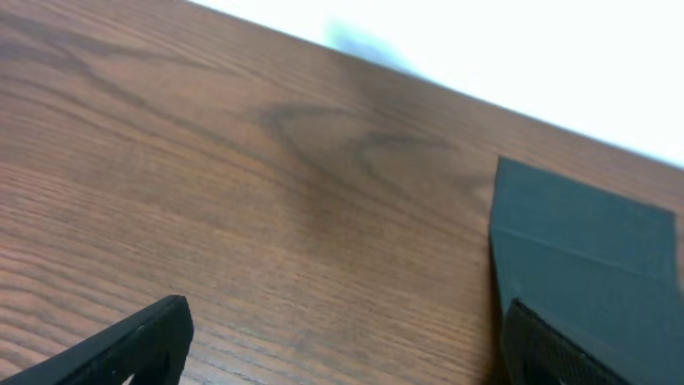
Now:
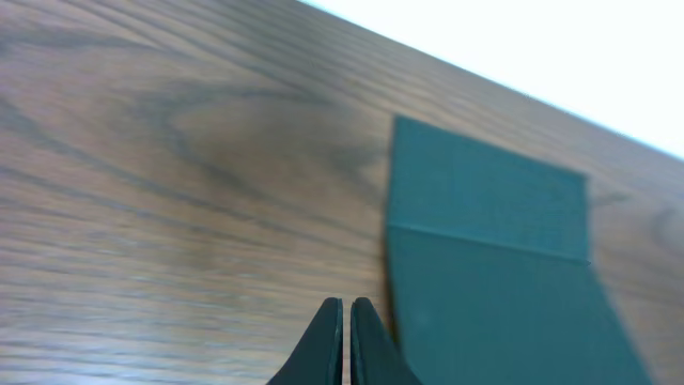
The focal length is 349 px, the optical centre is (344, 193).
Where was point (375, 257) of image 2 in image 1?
[484, 248]
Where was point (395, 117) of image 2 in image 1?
[499, 157]
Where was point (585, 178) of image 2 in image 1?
[671, 214]
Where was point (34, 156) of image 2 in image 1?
[300, 167]
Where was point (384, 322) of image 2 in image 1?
[487, 293]
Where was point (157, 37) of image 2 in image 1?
[358, 108]
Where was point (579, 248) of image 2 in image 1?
[668, 273]
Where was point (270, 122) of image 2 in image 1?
[417, 157]
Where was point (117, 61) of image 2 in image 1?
[338, 121]
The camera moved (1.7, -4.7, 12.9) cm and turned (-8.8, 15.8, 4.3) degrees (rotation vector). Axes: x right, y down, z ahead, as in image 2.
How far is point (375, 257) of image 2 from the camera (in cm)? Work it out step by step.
Match in image 1: (484, 248)
Lens distortion: small
Without the rotation = (484, 248) rotated by (8.8, -15.8, -4.3) degrees = (382, 185)
Disparity in y = 185 − 257 = -72 px
Pixels from centre = 185 − 193 = -8 px
Depth = (focal length × move down − pixels from centre × move ahead) / disparity = (349 × (-4.7) − (-8) × 12.9) / (-72) = (-1640.3 − (-103.2)) / (-72) = -1537.1 / (-72) = 21.3 cm
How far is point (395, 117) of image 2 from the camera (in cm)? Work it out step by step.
Match in image 1: (499, 157)
Lens distortion: small
Without the rotation = (499, 157) rotated by (8.8, -15.8, -4.3) degrees = (392, 99)
Disparity in y = 99 − 117 = -18 px
Pixels from centre = 99 − 193 = -94 px
Depth = (focal length × move down − pixels from centre × move ahead) / disparity = (349 × (-4.7) − (-94) × 12.9) / (-18) = (-1640.3 − (-1212.6)) / (-18) = -427.7 / (-18) = 23.8 cm
